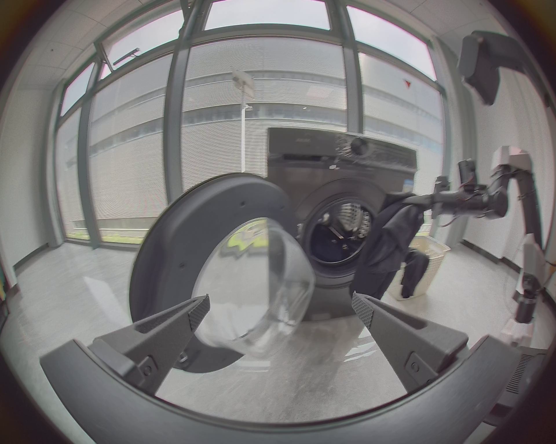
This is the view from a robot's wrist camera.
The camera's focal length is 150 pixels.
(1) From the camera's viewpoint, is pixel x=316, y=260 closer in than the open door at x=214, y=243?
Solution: no
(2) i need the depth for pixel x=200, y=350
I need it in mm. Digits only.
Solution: 196
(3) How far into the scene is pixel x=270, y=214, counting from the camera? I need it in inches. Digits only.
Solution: 12
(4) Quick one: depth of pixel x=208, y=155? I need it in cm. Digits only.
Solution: 111
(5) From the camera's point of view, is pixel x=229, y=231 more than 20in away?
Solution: no
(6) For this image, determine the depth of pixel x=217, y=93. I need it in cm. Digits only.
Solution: 95
